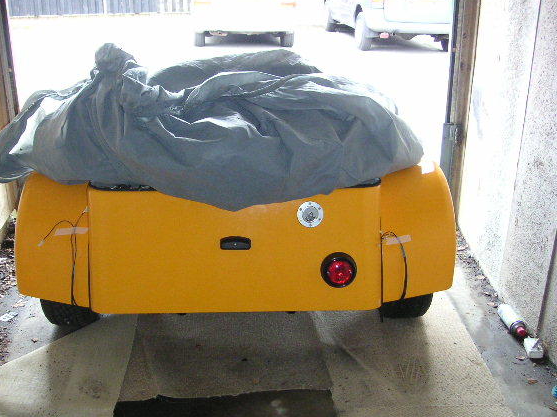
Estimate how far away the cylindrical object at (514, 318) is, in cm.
291.3
